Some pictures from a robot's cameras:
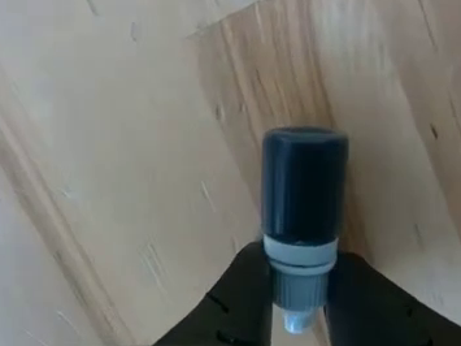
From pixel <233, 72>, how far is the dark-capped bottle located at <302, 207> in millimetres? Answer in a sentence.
In the real scene, pixel <233, 72> and the dark-capped bottle located at <302, 207> are separated by 33 mm, point to point.
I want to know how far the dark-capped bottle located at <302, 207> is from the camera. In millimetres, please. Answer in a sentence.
The dark-capped bottle located at <302, 207> is at a depth of 85 mm.
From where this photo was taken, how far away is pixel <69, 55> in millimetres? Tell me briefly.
The camera is separated from pixel <69, 55> by 97 mm.
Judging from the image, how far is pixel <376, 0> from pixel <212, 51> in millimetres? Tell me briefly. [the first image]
Straight-line distance, pixel <376, 0> to pixel <212, 51>: 36 mm.
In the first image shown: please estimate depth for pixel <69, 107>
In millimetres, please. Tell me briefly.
The camera is separated from pixel <69, 107> by 100 mm.
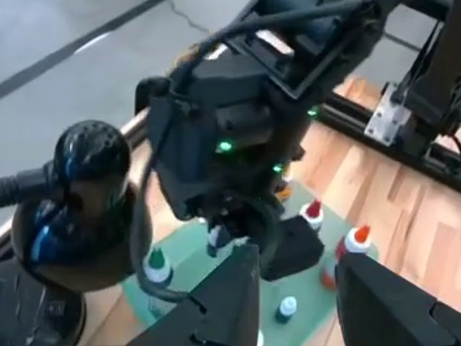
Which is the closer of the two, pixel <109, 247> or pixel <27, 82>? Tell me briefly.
Depth-wise, of pixel <109, 247> and pixel <27, 82>, the nearer is pixel <109, 247>.
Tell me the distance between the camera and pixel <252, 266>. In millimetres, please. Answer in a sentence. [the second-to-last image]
As far as I can tell, pixel <252, 266> is 88 mm from the camera.
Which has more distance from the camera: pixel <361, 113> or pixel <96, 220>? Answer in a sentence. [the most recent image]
Checking pixel <96, 220> against pixel <361, 113>, the farther from the camera turns out to be pixel <361, 113>.
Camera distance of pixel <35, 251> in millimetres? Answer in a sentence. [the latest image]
The distance between the camera and pixel <35, 251> comes out to 375 mm.
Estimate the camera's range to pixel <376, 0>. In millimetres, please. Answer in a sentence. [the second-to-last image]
The distance between the camera and pixel <376, 0> comes out to 86 mm.
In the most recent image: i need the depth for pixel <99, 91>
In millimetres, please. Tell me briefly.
Pixel <99, 91> is at a depth of 1938 mm.
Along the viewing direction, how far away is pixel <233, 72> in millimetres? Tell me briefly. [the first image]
Looking through the camera, pixel <233, 72> is about 93 mm away.
